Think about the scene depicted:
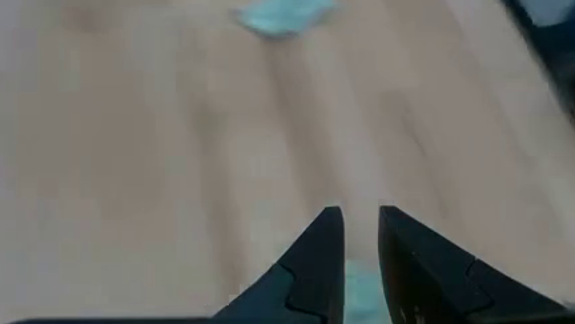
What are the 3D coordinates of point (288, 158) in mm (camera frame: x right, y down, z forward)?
(1, -2, 238)

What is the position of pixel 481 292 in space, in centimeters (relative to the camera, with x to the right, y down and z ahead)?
(2.8, 1.9, 6.2)

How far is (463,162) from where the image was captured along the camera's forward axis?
0.811ft

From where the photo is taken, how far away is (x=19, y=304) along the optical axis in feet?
0.64

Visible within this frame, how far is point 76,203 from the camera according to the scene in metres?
0.22

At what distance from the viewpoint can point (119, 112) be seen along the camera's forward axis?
241 millimetres

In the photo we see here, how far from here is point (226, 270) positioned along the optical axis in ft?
0.68

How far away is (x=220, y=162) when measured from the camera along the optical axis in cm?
23.3

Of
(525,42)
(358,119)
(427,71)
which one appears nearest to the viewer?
(358,119)

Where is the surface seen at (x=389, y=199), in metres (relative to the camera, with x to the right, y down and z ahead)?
(0.056, 0.020, 0.232)

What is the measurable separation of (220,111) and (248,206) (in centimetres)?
5.9

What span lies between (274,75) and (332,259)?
7.85 inches

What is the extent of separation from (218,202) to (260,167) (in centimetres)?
2.9

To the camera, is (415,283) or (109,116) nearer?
(415,283)

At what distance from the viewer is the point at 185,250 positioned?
0.693ft

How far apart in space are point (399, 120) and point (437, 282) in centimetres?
20.0

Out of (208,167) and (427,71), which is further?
(427,71)

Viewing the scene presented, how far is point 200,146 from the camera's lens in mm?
236

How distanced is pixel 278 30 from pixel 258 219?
0.419 feet

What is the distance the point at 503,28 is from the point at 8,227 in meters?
0.33

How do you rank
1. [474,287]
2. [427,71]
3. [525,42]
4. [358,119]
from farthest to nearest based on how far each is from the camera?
1. [525,42]
2. [427,71]
3. [358,119]
4. [474,287]

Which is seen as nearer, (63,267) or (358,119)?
(63,267)

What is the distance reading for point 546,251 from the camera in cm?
22.7
